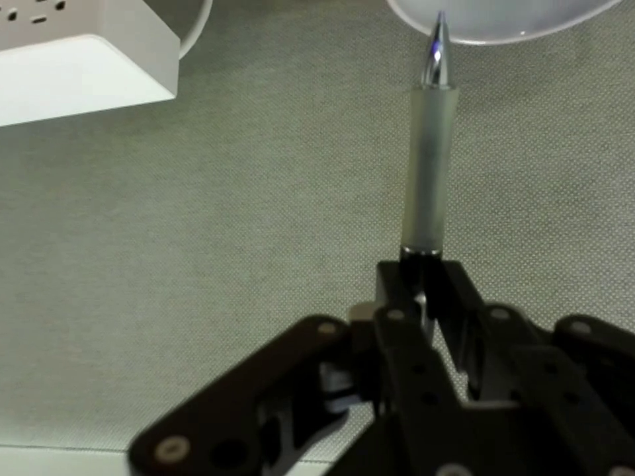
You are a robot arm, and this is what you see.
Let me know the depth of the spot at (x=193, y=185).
Approximately 40.9cm.
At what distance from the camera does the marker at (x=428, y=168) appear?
Its depth is about 14.9cm.
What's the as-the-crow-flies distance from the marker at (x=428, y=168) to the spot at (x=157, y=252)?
The distance is about 31.3cm.
